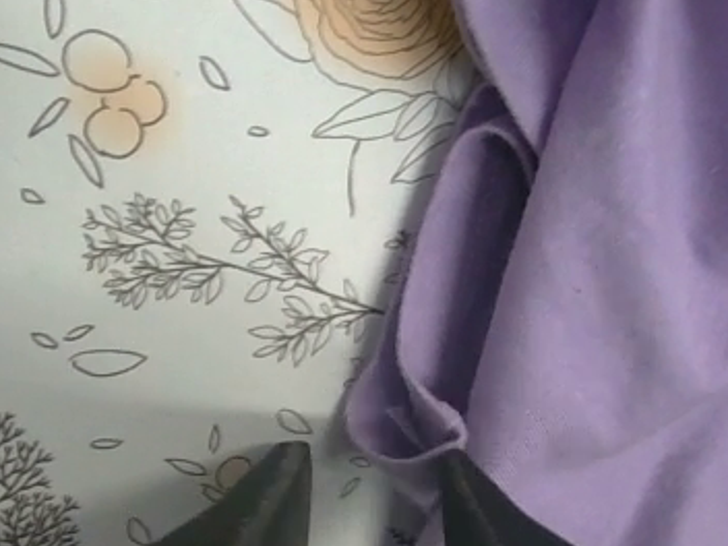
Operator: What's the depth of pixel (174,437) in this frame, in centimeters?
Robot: 13.7cm or so.
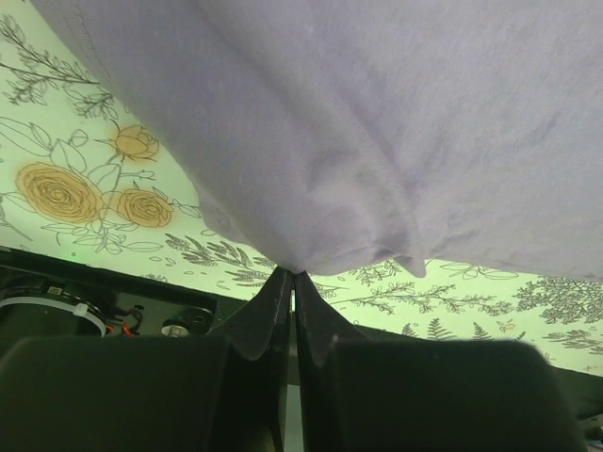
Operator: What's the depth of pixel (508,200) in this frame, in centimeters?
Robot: 17.4cm or so.
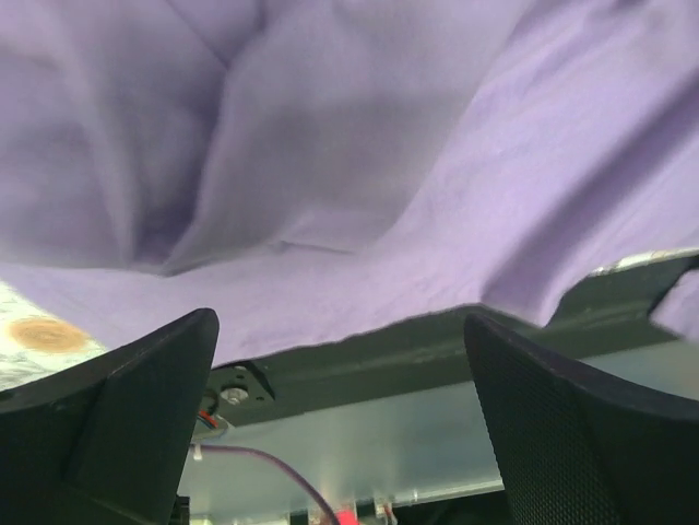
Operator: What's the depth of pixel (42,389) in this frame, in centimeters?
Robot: 7.7cm or so.
